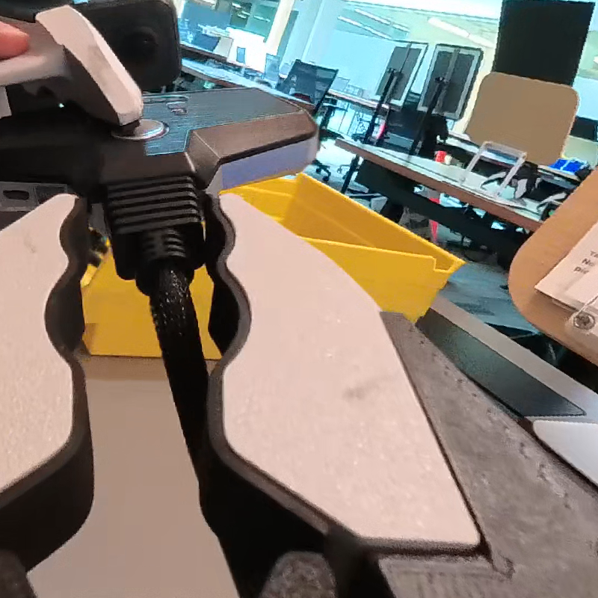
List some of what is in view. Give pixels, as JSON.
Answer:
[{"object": "hdmi cable", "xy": [155, 222]}]

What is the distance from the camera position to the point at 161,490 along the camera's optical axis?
0.942 ft

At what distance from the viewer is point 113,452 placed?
29.5 centimetres

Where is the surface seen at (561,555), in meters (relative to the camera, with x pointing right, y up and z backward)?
(0.024, -0.025, -0.073)

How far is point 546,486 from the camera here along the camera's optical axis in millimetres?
80

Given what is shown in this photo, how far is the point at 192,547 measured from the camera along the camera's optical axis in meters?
0.267

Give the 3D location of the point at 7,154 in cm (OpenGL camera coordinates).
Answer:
(-7.9, 3.9, -14.6)

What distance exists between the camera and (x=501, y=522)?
0.075 m

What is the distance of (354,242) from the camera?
22.65 inches

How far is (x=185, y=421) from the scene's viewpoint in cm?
12.4

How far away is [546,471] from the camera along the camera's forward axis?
1.565 ft

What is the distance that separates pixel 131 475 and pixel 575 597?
248 mm
